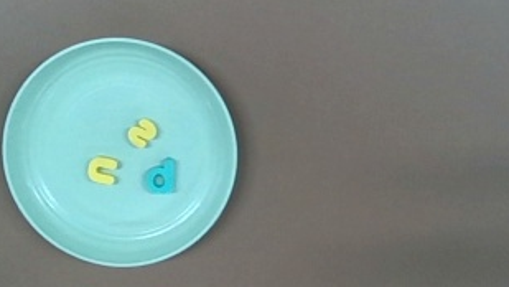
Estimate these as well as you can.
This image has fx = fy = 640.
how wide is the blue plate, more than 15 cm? yes
